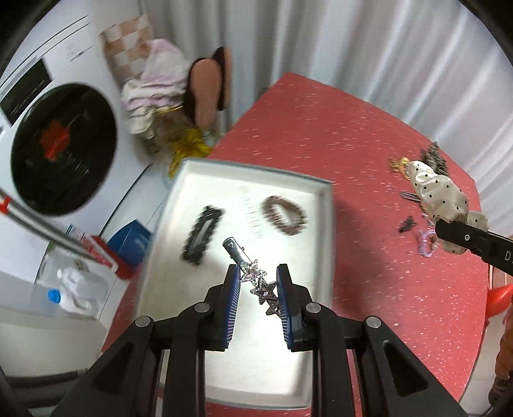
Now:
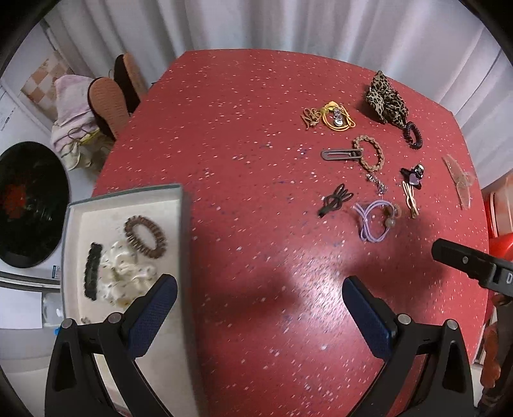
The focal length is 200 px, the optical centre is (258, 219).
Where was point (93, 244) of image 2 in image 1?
[209, 207]
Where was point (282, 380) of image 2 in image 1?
hidden
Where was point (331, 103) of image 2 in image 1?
[404, 158]
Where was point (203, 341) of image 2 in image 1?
hidden
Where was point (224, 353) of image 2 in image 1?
hidden
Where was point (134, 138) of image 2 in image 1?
[257, 129]
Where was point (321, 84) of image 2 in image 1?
[396, 141]
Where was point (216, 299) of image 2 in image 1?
[336, 277]
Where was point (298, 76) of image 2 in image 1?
[381, 129]
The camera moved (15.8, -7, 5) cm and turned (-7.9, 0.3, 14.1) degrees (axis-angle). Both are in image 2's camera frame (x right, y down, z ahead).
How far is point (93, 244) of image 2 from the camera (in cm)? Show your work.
Same point in image 1: (209, 207)
Lens distortion: too large to triangulate
Estimated depth ≈ 20.8 cm
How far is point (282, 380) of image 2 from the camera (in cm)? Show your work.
Same point in image 1: hidden, so can't triangulate
Estimated depth ≈ 16.9 cm
